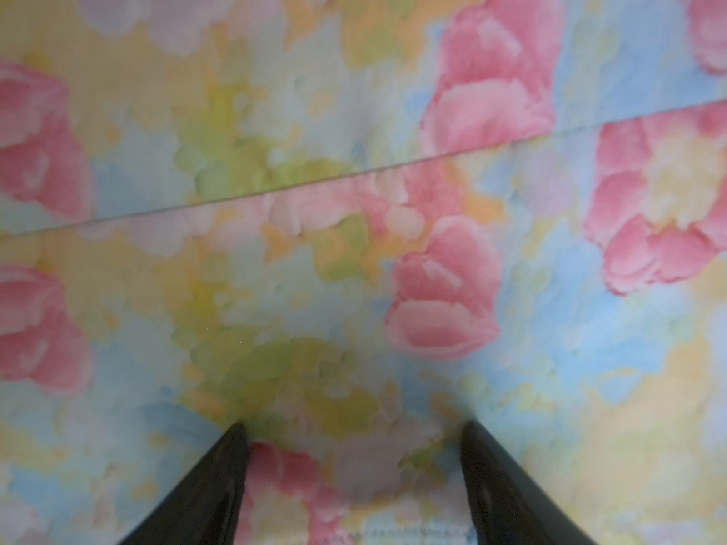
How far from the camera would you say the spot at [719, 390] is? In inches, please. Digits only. 3.6
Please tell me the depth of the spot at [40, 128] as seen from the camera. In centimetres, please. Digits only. 7.4
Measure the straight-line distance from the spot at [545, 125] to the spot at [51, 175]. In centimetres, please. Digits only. 12.5
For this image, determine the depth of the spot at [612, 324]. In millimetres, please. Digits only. 87
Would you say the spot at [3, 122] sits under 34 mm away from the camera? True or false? False.
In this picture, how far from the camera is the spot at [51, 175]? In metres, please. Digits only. 0.077
